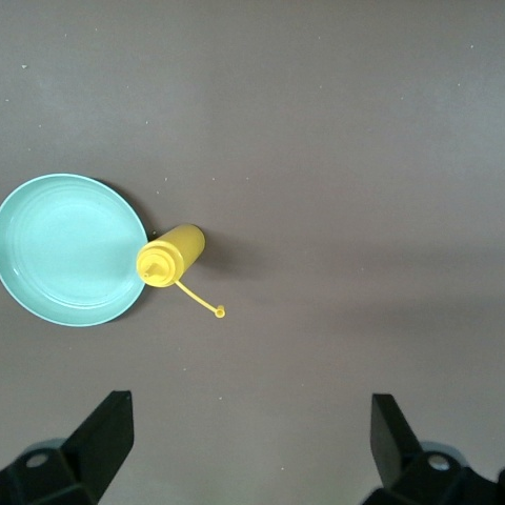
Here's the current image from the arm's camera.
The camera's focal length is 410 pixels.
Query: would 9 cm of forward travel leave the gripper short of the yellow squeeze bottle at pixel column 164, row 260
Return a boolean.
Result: true
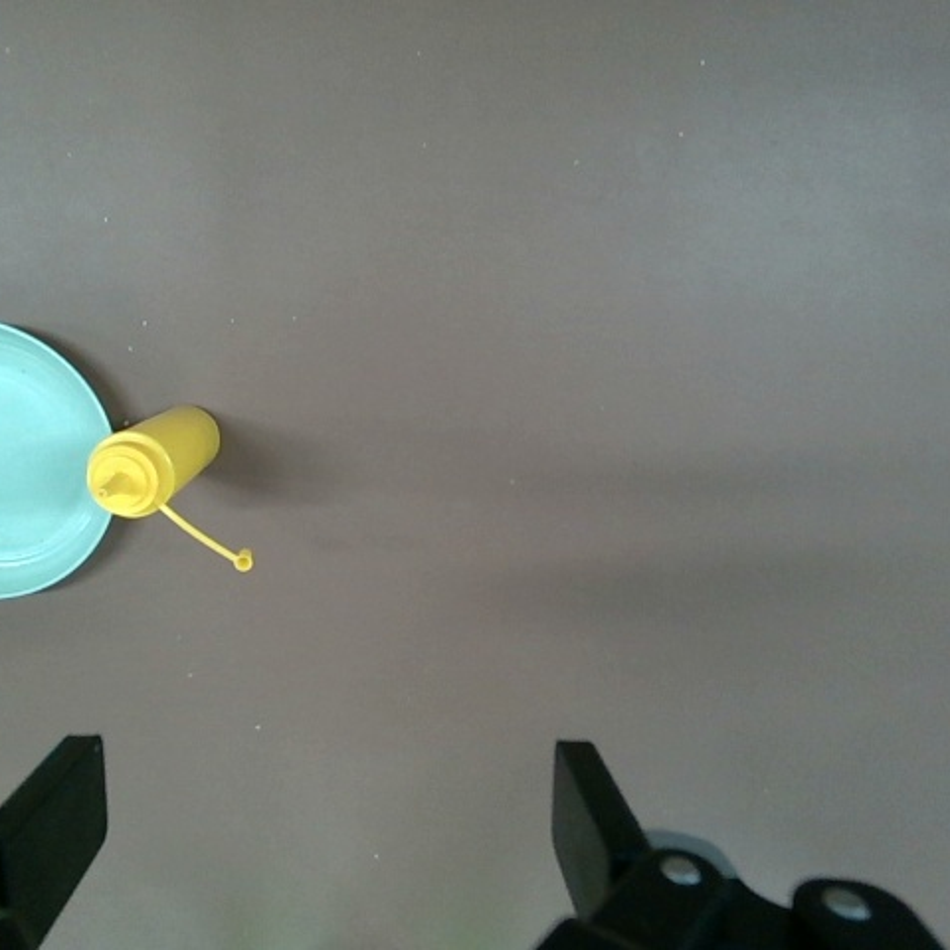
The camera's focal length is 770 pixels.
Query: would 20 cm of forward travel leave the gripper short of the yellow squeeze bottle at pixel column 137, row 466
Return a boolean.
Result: true
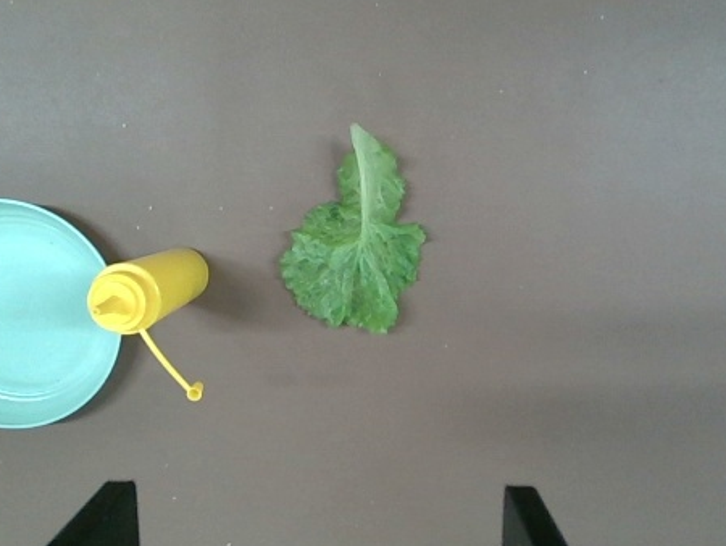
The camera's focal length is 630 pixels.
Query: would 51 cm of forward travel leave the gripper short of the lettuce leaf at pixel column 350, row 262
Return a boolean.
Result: false
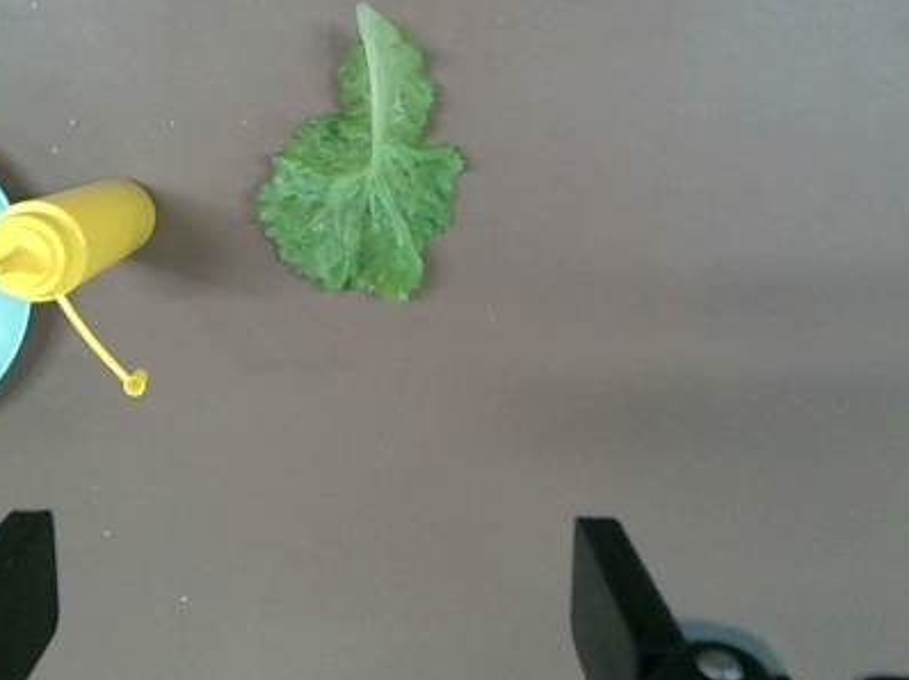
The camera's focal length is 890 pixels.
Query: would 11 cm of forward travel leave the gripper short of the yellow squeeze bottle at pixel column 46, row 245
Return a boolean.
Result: true
